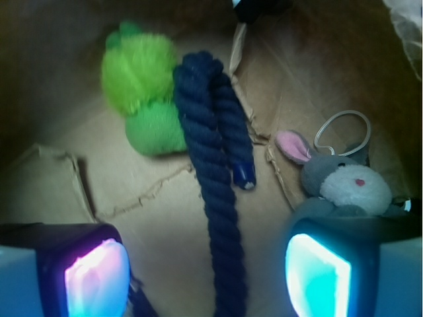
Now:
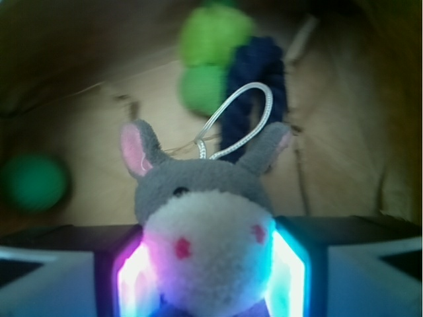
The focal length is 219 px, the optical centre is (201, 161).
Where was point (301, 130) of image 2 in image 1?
[268, 138]
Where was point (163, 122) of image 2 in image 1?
[119, 170]
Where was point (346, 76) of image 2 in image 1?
[295, 72]
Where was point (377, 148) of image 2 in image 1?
[350, 134]
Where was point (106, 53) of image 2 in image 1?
[38, 113]
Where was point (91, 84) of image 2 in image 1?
[30, 151]
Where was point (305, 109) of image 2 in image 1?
[265, 115]
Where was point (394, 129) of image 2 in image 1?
[361, 109]
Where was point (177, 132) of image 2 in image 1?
[138, 177]
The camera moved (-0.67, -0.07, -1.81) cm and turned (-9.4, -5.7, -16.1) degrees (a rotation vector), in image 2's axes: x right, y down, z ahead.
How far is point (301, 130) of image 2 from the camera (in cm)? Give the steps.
In image 1: (268, 138)
Lens distortion: small
Without the rotation = (268, 138) rotated by (9.4, 5.7, 16.1) degrees = (304, 124)
Disparity in y = 124 - 130 = -6 px, too small to triangulate
Depth by eye ≈ 14.5 cm
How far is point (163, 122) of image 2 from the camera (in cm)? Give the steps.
In image 1: (119, 170)
Lens distortion: small
Without the rotation = (119, 170) rotated by (9.4, 5.7, 16.1) degrees = (147, 115)
Disparity in x = 147 - 163 = -16 px
Pixels from centre = 147 - 201 = -54 px
Depth = (focal length × move right - pixels from centre × move ahead) / disparity = (219 × (-0.67) - (-54) × (-1.81)) / (-16) = (-146.73 - 97.74) / (-16) = -244.47 / (-16) = 15.3 cm
